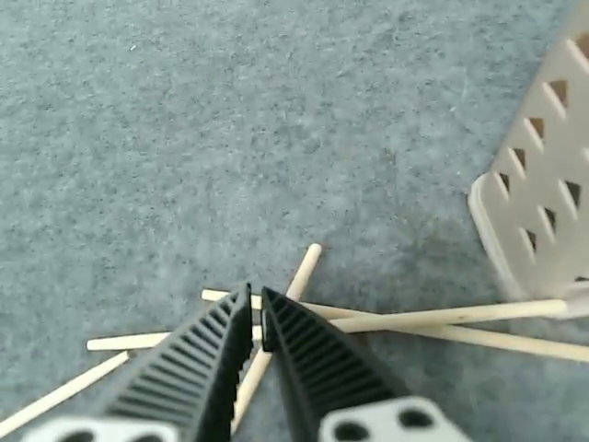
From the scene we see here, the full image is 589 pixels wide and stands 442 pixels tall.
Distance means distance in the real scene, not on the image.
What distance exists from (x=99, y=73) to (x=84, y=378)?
0.496 ft

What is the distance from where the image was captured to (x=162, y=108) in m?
0.21

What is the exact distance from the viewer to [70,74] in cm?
22.2

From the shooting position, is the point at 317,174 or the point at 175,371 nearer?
the point at 175,371

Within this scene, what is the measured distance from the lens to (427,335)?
6.33 inches

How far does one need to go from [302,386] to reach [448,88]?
0.17 m

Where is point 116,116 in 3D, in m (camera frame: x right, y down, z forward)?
(-0.086, -0.051, 0.212)

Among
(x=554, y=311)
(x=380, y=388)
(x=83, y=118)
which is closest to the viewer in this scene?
(x=380, y=388)

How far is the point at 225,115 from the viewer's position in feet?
0.69

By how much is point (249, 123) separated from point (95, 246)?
3.62 inches

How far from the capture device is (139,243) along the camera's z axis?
0.616 feet

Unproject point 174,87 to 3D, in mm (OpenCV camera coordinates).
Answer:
(-58, -68, 217)

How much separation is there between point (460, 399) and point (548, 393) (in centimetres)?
3.3

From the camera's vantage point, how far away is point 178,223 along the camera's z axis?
190 millimetres

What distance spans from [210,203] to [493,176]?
119mm

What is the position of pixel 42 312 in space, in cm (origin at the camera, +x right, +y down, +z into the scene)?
(-10.5, 4.1, 18.0)

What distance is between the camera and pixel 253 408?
160 mm

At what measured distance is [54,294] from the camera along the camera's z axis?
0.597 feet

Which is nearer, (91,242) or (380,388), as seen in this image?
(380,388)

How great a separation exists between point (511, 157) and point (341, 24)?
124 millimetres

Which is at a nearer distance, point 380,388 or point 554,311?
point 380,388

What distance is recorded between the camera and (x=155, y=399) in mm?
83

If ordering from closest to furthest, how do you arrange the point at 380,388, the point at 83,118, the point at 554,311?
the point at 380,388, the point at 554,311, the point at 83,118
